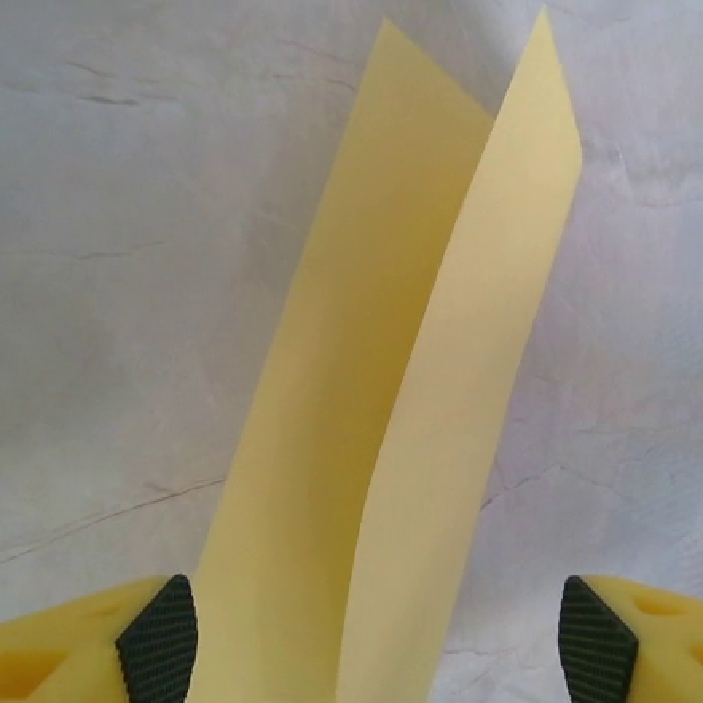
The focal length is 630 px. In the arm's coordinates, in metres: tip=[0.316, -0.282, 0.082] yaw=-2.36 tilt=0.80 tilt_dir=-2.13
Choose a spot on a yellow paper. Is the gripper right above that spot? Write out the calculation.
Yellow paper: pixel (274, 569)
Going straight down, the gripper lands at: (168, 475)
Error right in the image ≈ 0.026 m
Error up in the image ≈ -0.036 m
Image right, in the arm's axes = (cos(yaw), sin(yaw)) = (cos(-2.36), sin(-2.36)) = (-0.710, -0.704)
Image up, in the arm's axes = (-sin(yaw), cos(yaw)) = (0.704, -0.710)
Move = error right · image right + error up · image up = 0.026 · (-0.710, -0.704) + (-0.036) · (0.704, -0.710) = (-0.044, 0.007) m
Target = tip + move = (0.316, -0.282) + (-0.044, 0.007) = (0.272, -0.275) m
Distance to move = √((-0.044)² + 0.007²) = 0.045 m
Lined up (within 0.02 m)? 0.045 ≥ 0.02, so no
